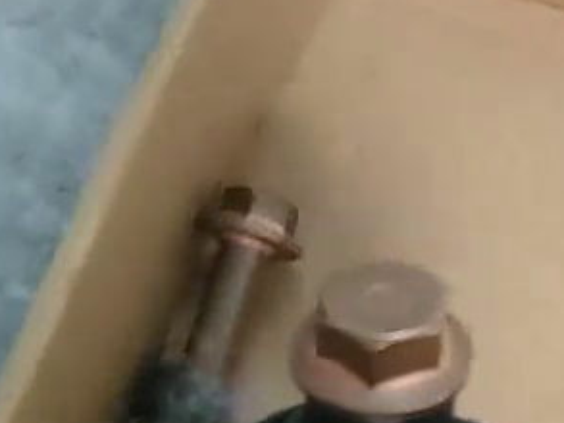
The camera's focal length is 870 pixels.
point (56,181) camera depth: 0.19 m
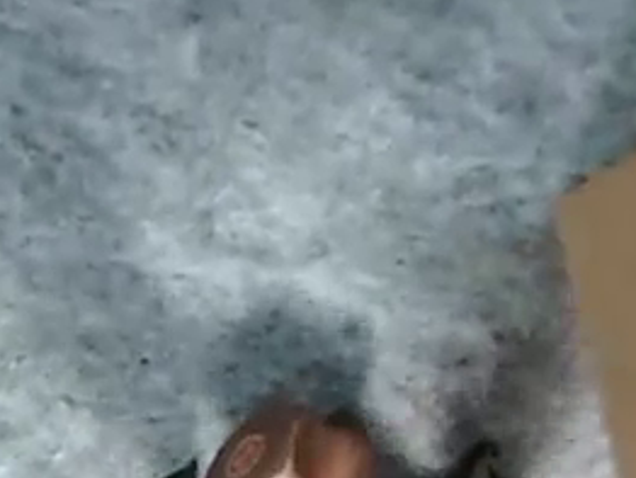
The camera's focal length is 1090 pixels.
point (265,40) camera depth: 0.10 m
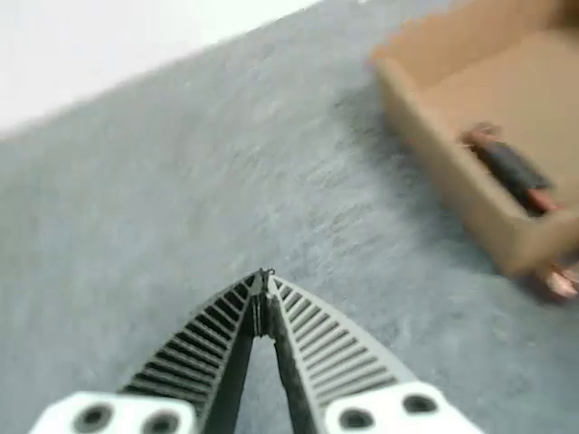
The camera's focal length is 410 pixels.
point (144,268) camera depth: 0.29 m
